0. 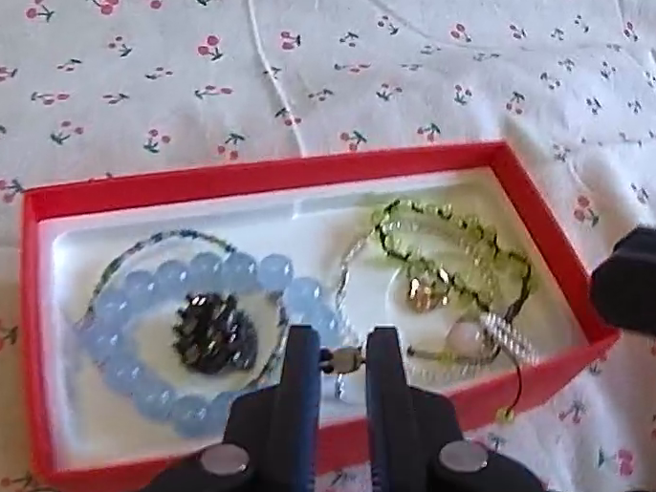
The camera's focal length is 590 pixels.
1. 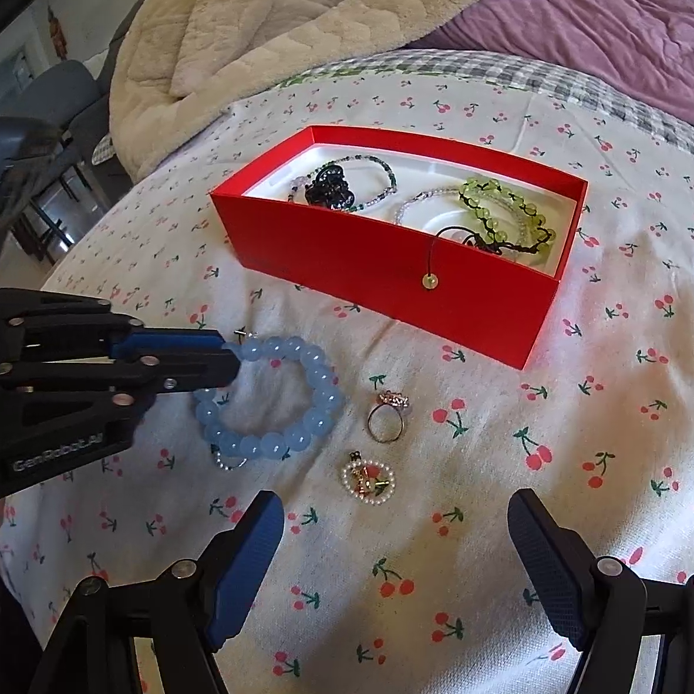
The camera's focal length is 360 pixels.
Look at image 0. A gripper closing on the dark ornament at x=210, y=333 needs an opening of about 2.4 cm.
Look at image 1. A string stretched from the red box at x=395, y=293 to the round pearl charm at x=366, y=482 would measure 8.1 cm.
